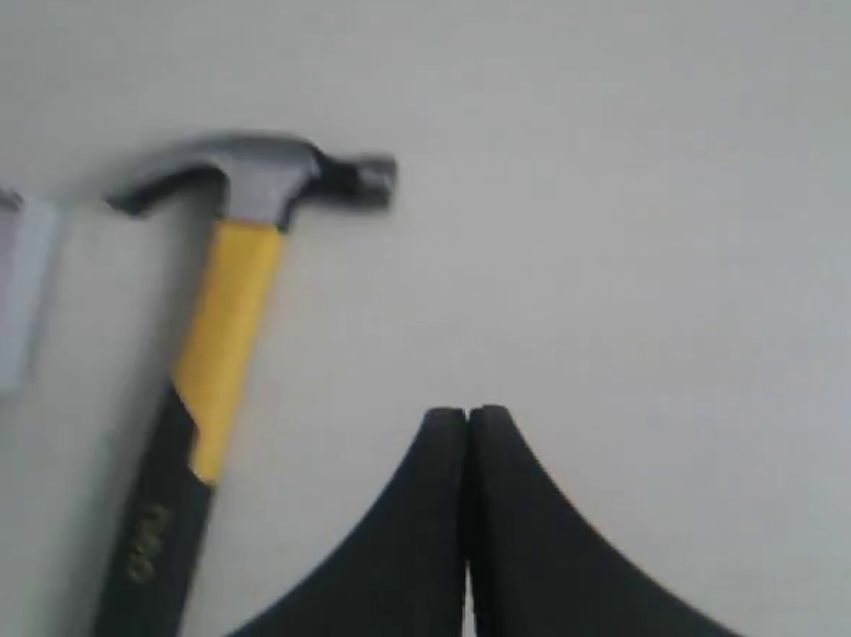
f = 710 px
If the hammer at (x=218, y=335) and the red button at (x=26, y=291) exchange spots in this image, where does the hammer at (x=218, y=335) sit relative to the red button at (x=26, y=291), left or right?
Left.
If the camera turned away from the hammer at (x=218, y=335) by mistake, from which edge of the view would the hammer at (x=218, y=335) leave, left or right?
Left.
If the red button at (x=26, y=291) slid a bit rightward in the camera's view, would the room between it and the gripper become smaller or larger?
Smaller.
